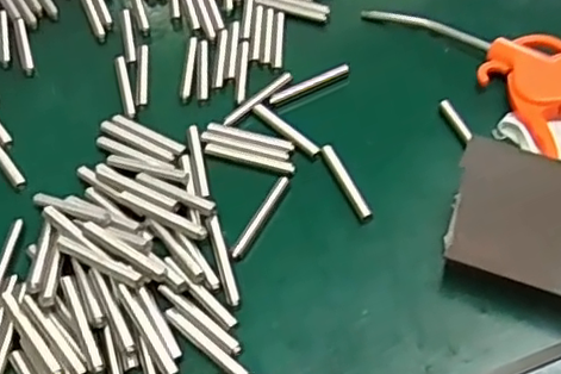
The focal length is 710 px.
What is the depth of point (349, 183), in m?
0.41
